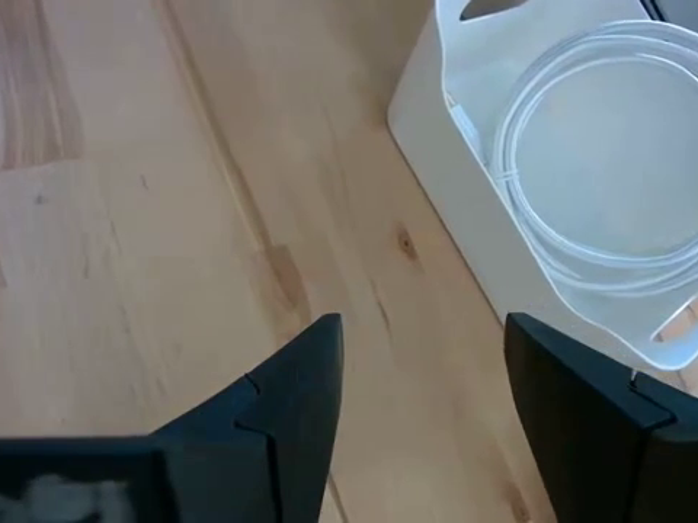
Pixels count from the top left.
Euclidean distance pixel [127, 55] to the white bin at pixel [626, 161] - 28.8 cm
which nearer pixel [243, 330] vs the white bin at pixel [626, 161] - Pixel [243, 330]
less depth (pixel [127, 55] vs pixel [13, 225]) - Pixel [13, 225]
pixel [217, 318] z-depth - 21.7 cm
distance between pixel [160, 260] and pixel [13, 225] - 5.7 cm
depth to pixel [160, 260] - 21.6 cm
